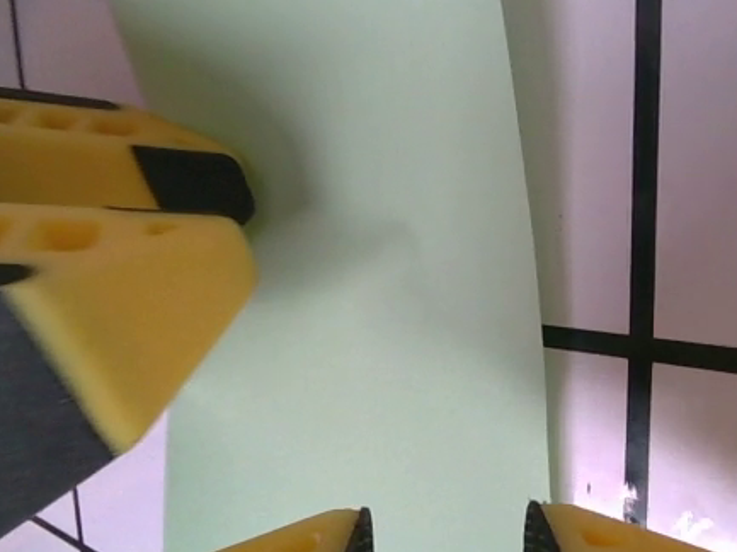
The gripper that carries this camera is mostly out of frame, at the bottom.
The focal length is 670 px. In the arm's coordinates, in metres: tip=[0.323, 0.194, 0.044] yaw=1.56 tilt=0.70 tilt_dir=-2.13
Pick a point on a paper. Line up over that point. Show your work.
Paper: at (308, 21)
Spot straight below the gripper: (557, 466)
Gap right in the picture: about -0.053 m
Gap up in the picture: about 0.084 m
Picture right, in the arm's axes = (cos(yaw), sin(yaw)) = (cos(1.56), sin(1.56)) = (0.011, 1.000)
Picture up, in the arm's axes = (-sin(yaw), cos(yaw)) = (-1.000, 0.011)
Move = gap right * picture right + gap up * picture up = -0.053 * (0.011, 1.000) + 0.084 * (-1.000, 0.011) = (-0.085, -0.052) m
New position = tip + move = (0.323, 0.194) + (-0.085, -0.052) = (0.238, 0.142) m
Distance to move = sqrt((-0.085)^2 + (-0.052)^2) = 0.100 m
Lined up to begin with (within 0.02 m)? 0.100 >= 0.02, so no
